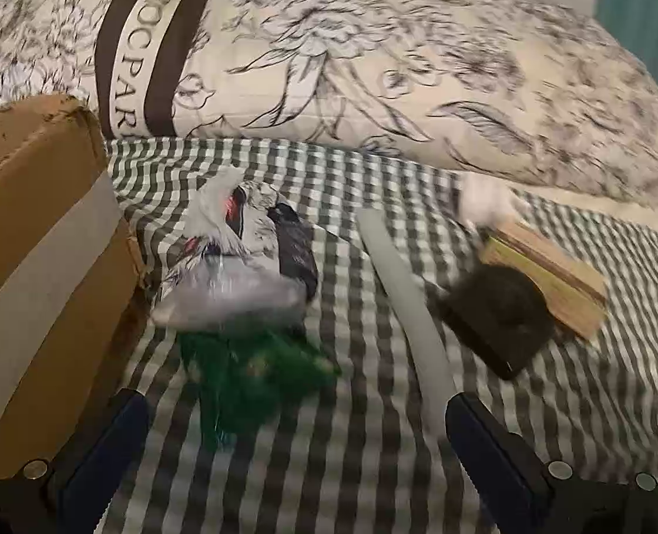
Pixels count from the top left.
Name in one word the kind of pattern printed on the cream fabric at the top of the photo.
Floral
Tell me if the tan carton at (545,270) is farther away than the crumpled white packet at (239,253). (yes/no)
yes
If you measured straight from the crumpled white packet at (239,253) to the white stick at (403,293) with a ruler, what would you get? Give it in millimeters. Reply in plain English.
About 123 mm apart.
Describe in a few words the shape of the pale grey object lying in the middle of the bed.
Long, thin and slightly curved
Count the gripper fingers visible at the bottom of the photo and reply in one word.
Two
